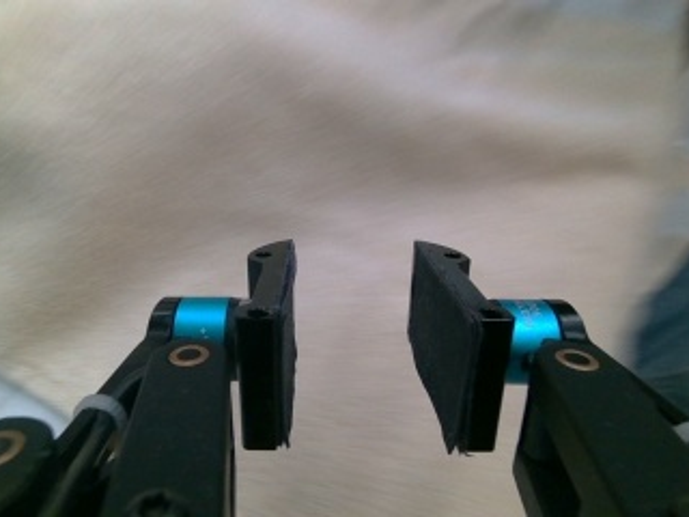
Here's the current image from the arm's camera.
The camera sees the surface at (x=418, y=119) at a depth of 23.9 cm.
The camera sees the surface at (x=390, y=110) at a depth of 24.2 cm.
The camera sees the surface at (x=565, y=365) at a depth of 7.2 cm.
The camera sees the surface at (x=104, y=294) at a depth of 17.4 cm.
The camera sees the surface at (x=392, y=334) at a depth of 17.2 cm.
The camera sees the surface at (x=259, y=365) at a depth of 7.7 cm.
